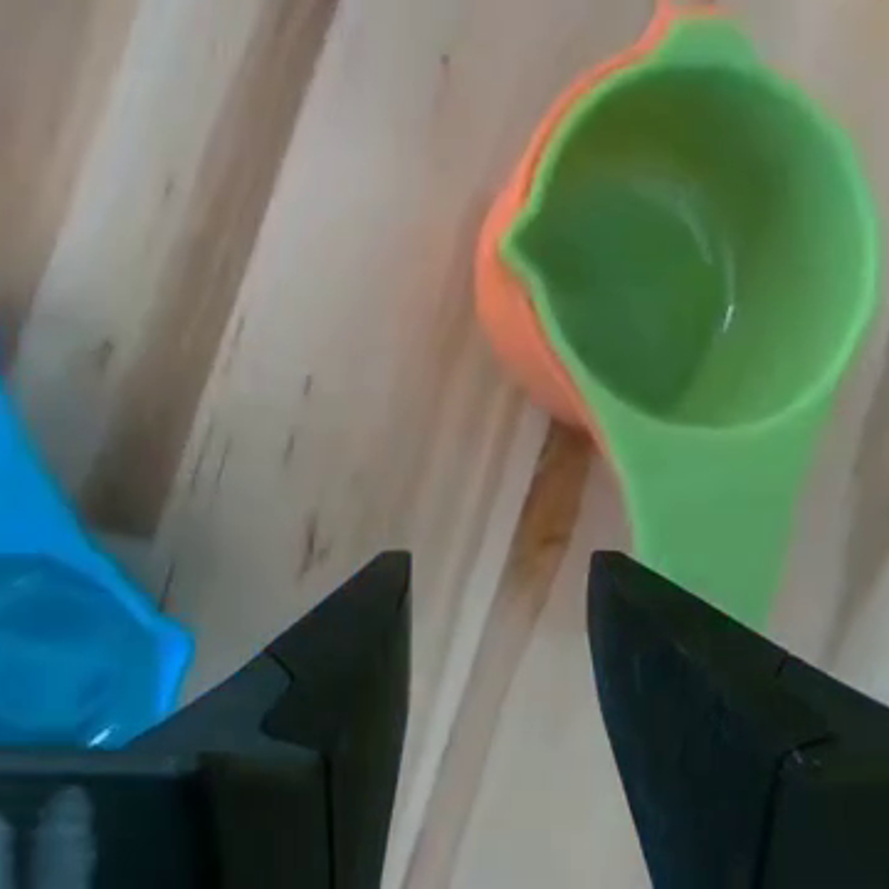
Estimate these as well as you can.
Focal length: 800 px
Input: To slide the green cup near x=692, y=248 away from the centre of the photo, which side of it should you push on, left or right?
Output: left
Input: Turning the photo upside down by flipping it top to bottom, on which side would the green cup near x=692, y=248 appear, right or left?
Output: right
